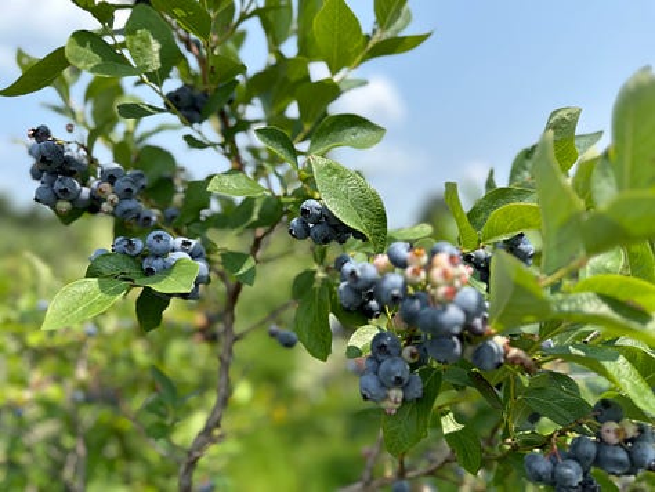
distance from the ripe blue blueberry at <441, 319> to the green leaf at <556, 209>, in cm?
About 5.2 centimetres.

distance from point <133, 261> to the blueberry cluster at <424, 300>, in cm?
About 13.4 centimetres.

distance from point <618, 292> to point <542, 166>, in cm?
About 5.1 centimetres.

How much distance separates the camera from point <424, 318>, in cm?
That's 31.7 centimetres.

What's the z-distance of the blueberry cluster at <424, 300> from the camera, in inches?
12.8 inches or so.

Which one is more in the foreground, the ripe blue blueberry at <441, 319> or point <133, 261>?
The ripe blue blueberry at <441, 319> is closer to the camera.

